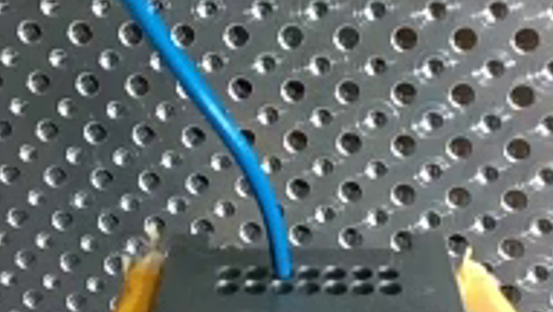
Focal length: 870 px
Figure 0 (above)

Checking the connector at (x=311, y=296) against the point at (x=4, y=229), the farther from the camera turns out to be the point at (x=4, y=229).
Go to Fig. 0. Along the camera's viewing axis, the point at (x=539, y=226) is 31.9 centimetres out.
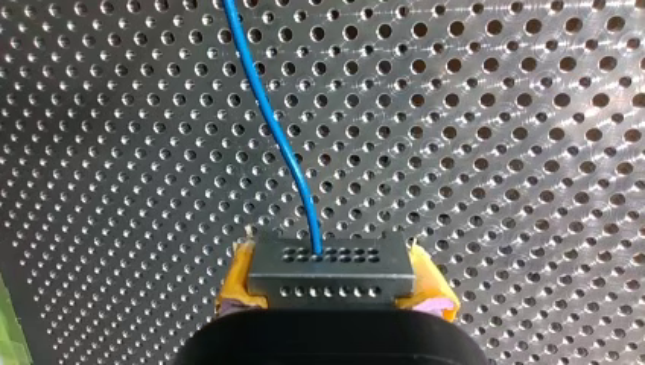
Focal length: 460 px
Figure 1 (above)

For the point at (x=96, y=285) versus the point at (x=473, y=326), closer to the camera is the point at (x=473, y=326).
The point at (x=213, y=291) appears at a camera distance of 38.7 centimetres.
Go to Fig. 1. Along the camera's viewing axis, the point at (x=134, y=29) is 30.1 centimetres out.
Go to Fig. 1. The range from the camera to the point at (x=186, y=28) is 29.3 centimetres.
